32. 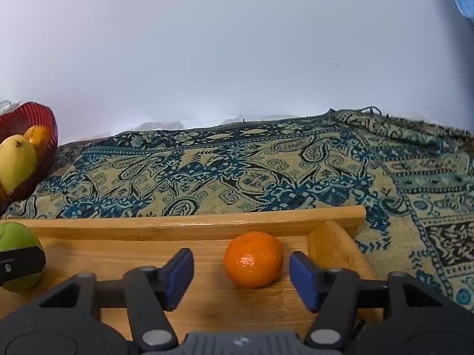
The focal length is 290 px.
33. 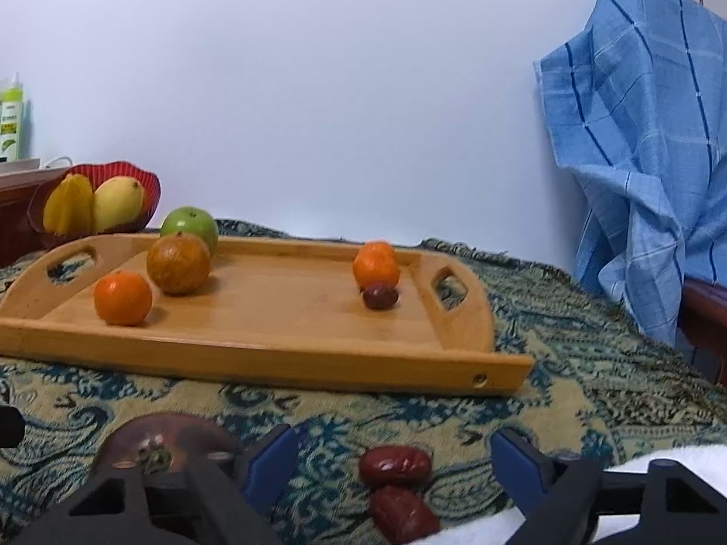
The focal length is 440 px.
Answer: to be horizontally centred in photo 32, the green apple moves right.
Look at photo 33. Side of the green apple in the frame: left.
